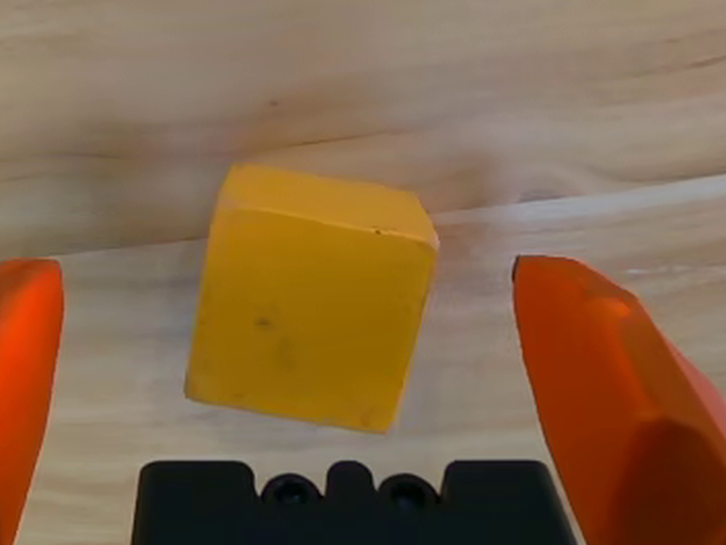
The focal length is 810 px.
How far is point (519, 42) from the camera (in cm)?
16.7
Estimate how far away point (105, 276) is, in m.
0.186
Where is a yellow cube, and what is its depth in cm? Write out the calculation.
Pixel: (313, 293)
Opposite edges: (202, 278), (421, 317)
Size in the image = sqrt((421 - 202)**2 + (317 - 278)**2) = 222 px
Actual size ~ 4.0 cm
Depth = focal length * actual size / size in the image = 810 * 4.0 / 222 = 14.6 cm
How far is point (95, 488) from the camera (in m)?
0.203
